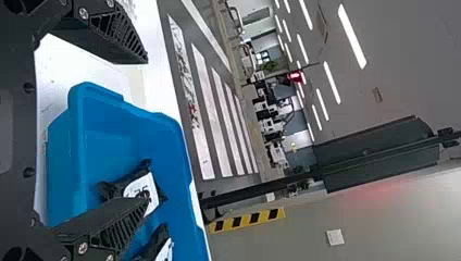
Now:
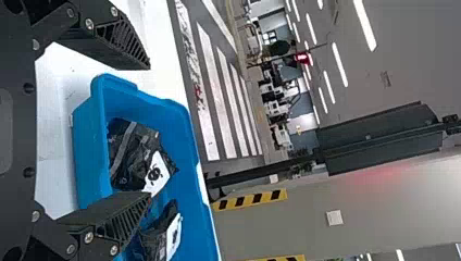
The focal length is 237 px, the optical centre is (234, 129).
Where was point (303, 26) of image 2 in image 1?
[295, 46]
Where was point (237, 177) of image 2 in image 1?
[233, 197]
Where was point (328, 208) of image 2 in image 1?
[329, 227]
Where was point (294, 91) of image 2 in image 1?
[288, 109]
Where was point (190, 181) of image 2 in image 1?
[182, 201]
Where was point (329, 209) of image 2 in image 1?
[330, 228]
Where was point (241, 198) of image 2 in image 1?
[238, 218]
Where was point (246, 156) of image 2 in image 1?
[242, 174]
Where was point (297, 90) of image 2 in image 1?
[291, 108]
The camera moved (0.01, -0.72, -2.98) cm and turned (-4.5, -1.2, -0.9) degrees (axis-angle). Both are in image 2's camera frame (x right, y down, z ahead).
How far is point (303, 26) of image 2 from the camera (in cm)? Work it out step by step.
In image 1: (295, 46)
Lens distortion: small
With the camera's turn undone = (295, 46) rotated by (4.5, 1.2, 0.9) degrees = (304, 25)
Disparity in x = 304 - 303 = 1 px, too small to triangulate
Estimated depth ≈ 726.8 cm
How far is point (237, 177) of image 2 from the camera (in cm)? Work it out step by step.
In image 1: (233, 197)
Lens distortion: small
With the camera's turn undone = (233, 197) rotated by (4.5, 1.2, 0.9) degrees = (237, 177)
Disparity in x = 237 - 237 = 0 px, too small to triangulate
Estimated depth ≈ 172.4 cm
